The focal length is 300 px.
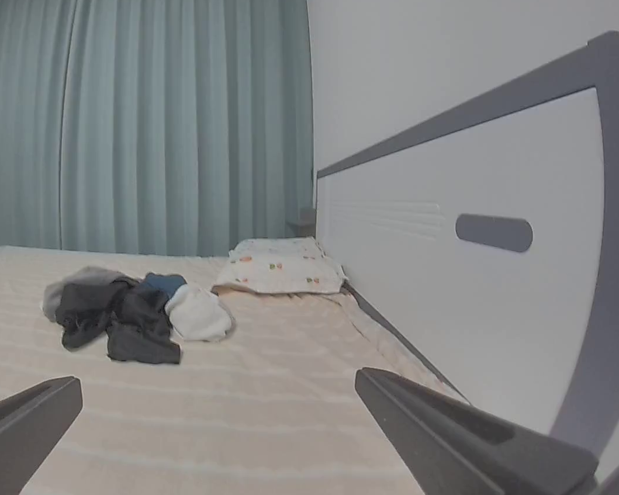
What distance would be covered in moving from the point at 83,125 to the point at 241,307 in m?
1.784

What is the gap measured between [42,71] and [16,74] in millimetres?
288

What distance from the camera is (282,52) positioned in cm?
174.5

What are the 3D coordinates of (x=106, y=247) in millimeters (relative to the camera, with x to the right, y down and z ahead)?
(-1329, 15, 1700)

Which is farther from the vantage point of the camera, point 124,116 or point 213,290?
point 124,116

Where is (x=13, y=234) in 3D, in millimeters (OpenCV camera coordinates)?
(-2174, -66, 1536)

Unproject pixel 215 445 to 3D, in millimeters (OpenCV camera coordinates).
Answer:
(-102, 253, 334)

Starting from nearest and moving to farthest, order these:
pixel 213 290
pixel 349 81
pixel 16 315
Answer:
pixel 16 315, pixel 213 290, pixel 349 81

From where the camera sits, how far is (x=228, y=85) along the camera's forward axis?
1715 millimetres

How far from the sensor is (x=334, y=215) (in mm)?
1234

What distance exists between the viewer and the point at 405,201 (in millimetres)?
662

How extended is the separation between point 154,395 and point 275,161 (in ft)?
5.457

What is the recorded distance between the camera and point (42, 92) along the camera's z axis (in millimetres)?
1427

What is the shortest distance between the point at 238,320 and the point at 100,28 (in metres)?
2.234

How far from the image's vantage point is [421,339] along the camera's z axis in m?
0.587

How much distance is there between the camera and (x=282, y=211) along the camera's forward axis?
6.388ft

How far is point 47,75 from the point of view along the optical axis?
1.411 metres

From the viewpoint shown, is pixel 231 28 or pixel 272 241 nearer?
pixel 272 241

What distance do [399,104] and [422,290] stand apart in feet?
1.317

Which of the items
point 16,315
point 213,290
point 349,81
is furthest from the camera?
point 349,81

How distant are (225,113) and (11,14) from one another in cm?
218.0

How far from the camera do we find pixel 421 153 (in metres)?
0.587
